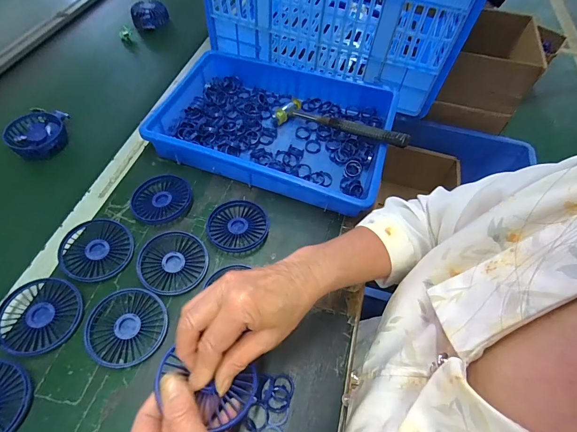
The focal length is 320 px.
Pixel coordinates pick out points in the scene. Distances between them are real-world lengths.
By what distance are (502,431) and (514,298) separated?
7.9 cm

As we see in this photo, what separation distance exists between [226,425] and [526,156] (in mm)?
945

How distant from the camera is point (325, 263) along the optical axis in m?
0.317

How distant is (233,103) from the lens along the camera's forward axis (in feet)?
1.961

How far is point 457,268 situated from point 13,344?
470 millimetres

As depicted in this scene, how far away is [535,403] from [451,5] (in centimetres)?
50.4

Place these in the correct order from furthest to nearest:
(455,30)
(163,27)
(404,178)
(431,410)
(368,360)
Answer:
(404,178), (163,27), (455,30), (368,360), (431,410)

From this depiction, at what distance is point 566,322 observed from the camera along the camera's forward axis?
18.2cm

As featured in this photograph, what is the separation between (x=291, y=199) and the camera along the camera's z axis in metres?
0.509

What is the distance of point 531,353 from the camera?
188mm

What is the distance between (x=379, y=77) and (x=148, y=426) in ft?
1.941

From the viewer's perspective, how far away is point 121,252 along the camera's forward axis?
43.9 cm

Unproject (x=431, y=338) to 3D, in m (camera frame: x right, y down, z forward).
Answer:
(0.110, 0.095, 0.250)

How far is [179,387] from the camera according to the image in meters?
0.260

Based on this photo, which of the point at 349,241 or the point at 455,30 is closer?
the point at 349,241

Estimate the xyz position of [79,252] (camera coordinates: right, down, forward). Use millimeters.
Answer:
(-275, 49, 428)

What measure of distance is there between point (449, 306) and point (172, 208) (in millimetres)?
381

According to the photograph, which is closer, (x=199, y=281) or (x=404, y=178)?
(x=199, y=281)

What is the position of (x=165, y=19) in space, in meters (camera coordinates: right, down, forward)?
(-0.307, -0.493, 0.812)

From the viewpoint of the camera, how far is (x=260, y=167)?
1.517 feet

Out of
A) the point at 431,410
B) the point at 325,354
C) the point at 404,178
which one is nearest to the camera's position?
the point at 431,410

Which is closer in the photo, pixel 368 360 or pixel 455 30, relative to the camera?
pixel 368 360

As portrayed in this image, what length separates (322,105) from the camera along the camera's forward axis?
0.595 meters
